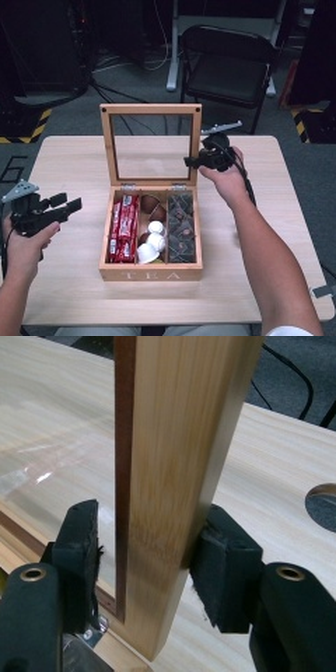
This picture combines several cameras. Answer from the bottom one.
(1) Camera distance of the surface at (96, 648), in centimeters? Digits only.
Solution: 15.1
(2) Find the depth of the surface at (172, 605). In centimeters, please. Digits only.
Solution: 10.1
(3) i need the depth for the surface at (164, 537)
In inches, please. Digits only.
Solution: 3.1
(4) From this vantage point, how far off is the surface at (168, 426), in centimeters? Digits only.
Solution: 6.0
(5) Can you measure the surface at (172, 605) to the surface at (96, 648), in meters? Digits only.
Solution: 0.075
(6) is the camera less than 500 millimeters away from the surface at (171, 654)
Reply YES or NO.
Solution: YES
